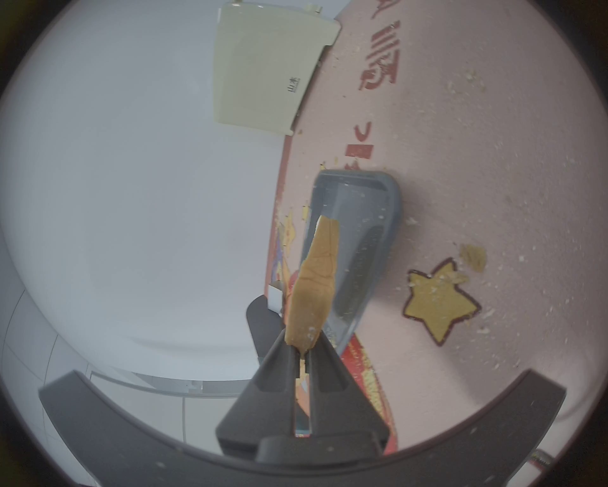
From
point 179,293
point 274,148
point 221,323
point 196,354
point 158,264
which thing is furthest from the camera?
point 196,354

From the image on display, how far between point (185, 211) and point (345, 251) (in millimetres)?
461

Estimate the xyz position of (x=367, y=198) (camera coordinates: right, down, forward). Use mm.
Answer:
(40, -28, 96)

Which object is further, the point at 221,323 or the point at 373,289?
the point at 221,323

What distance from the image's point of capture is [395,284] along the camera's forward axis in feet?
0.27

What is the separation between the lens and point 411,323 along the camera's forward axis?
0.07 m

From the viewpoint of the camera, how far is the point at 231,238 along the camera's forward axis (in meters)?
0.48

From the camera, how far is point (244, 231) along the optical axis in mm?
483

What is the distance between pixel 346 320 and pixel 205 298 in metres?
0.65

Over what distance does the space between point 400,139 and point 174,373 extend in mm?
1795

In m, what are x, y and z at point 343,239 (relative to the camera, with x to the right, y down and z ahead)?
(0.030, -0.004, 0.122)

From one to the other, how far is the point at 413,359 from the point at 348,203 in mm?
105

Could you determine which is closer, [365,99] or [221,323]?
[365,99]

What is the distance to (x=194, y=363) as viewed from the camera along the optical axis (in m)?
0.87

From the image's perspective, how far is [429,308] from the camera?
6.3 centimetres

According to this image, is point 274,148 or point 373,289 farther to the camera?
point 274,148

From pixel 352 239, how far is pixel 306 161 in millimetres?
148

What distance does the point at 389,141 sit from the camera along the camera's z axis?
84 millimetres

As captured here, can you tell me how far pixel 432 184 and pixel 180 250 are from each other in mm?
594

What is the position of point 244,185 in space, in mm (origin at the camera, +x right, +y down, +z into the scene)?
(-156, -154, 411)

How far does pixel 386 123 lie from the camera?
0.08 metres

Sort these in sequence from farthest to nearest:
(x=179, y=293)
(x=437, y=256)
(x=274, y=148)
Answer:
(x=179, y=293), (x=274, y=148), (x=437, y=256)

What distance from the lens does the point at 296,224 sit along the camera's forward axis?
242 mm
